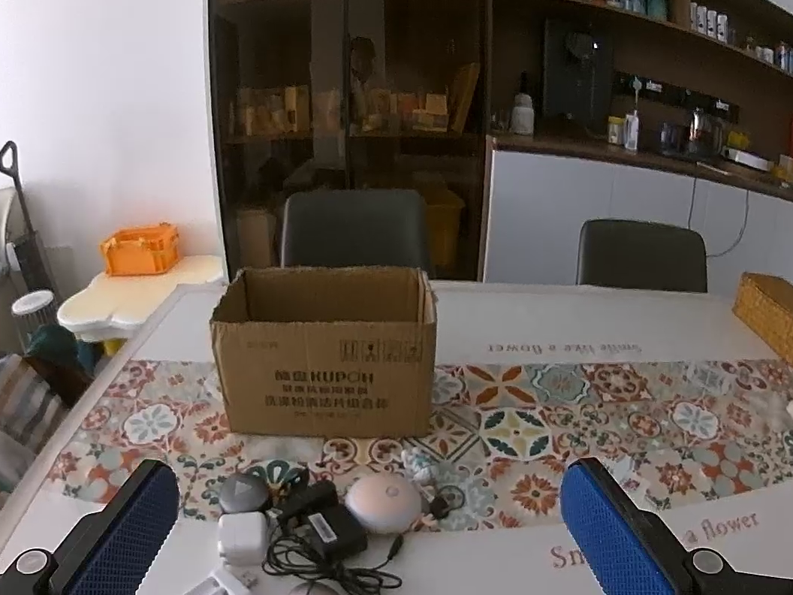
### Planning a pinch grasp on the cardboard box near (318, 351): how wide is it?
22.7 cm.

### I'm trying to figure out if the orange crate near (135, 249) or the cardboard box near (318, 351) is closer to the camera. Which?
The cardboard box.

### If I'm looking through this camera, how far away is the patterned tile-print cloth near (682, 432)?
50.0 cm.

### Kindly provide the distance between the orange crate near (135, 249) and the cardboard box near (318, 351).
145.2 cm.

